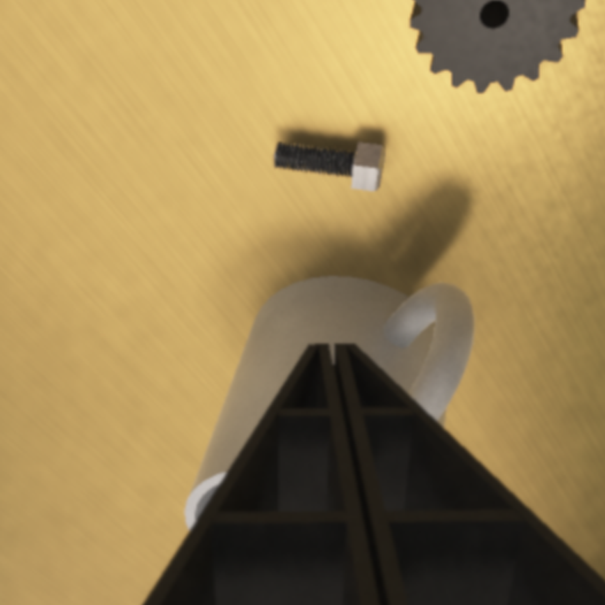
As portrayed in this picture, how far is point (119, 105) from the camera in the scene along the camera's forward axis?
222mm

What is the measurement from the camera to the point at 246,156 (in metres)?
0.225

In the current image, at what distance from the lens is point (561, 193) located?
0.697ft

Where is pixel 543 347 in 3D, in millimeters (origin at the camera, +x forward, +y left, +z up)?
(250, -79, -15)

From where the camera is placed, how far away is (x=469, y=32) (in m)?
0.173

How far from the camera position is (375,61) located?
19.8cm

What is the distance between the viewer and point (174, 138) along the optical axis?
8.88 inches

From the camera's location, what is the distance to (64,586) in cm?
46.1

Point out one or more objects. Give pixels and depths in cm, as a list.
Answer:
- bolt (335,161): 21.1 cm

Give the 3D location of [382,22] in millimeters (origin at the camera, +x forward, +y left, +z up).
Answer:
(191, -20, 70)

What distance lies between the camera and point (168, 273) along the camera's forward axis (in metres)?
0.262
